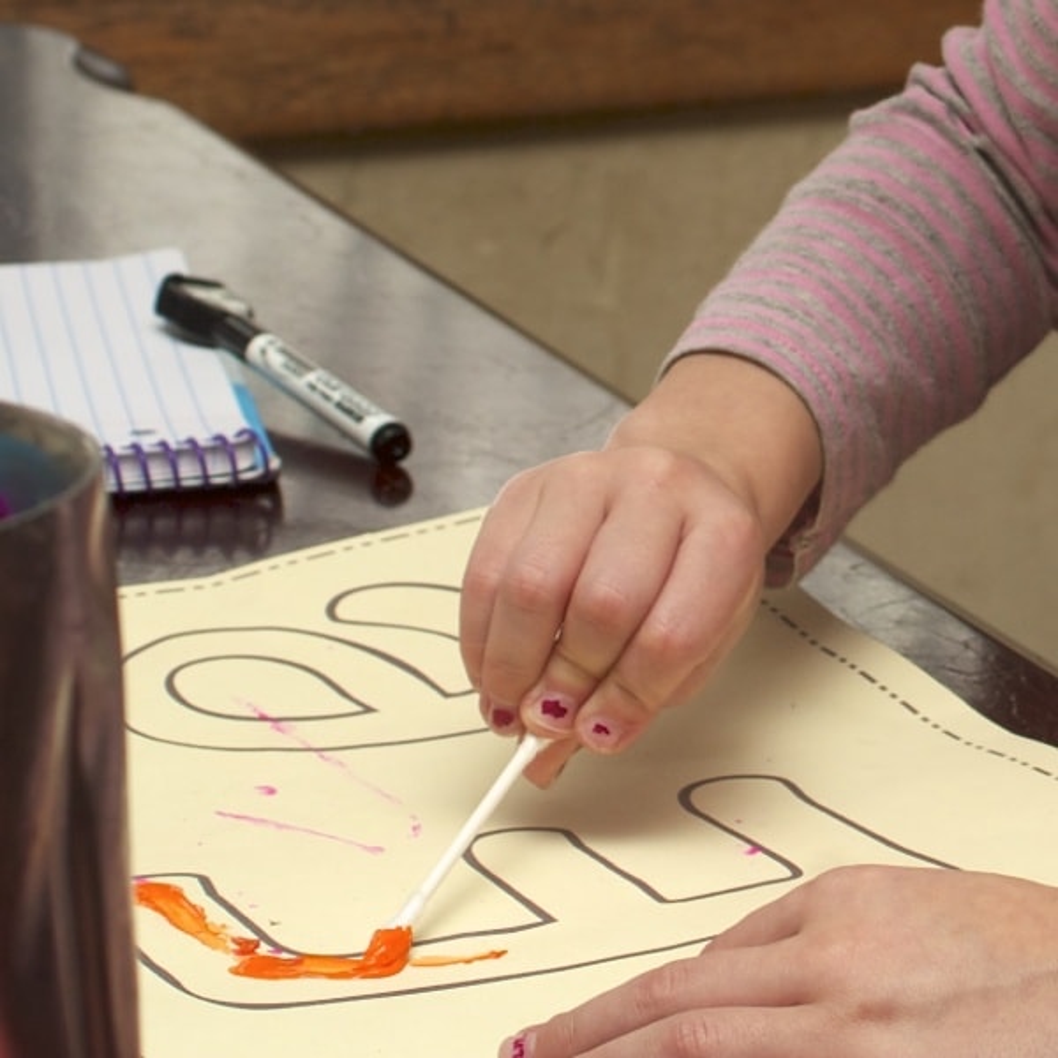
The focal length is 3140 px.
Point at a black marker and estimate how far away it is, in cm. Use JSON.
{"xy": [279, 364], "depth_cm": 95.5}
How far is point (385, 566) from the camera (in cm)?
86.4
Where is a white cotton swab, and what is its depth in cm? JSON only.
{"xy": [469, 829], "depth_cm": 72.7}
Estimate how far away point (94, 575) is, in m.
0.496
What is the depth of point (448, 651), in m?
0.826
